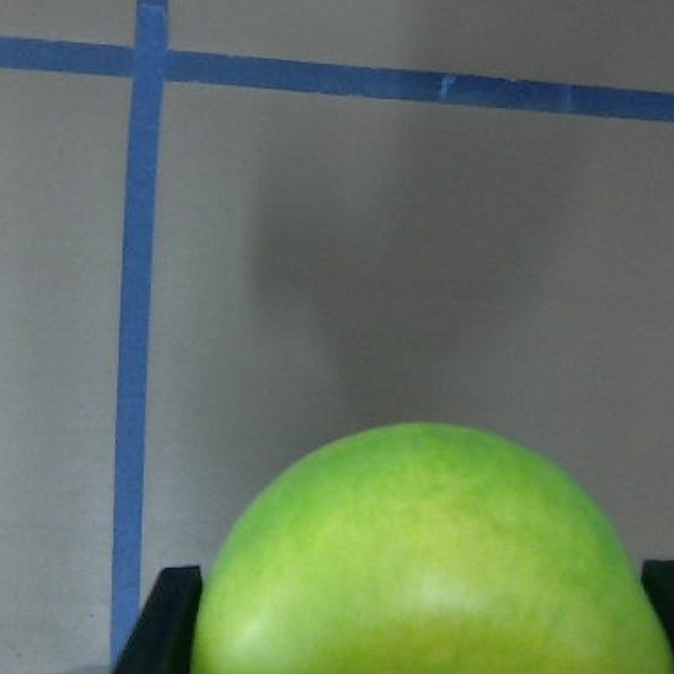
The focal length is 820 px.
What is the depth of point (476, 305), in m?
0.296
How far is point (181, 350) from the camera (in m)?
0.289
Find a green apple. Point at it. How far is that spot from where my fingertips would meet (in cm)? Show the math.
Where the fingertips would meet: at (417, 591), depth ≈ 16.0 cm
Green apple: at (423, 572), depth ≈ 12.6 cm
Forward = object depth − fingertip depth = 12.6 − 16.0 = -3.4 cm
Right of the fingertips ≈ -0.2 cm
Down from the fingertips ≈ -1.5 cm
Distance = √(forward² + right² + down²) = √((-3.4)² + (-0.2)² + (-1.5)²) = 3.7 cm
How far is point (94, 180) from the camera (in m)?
0.278
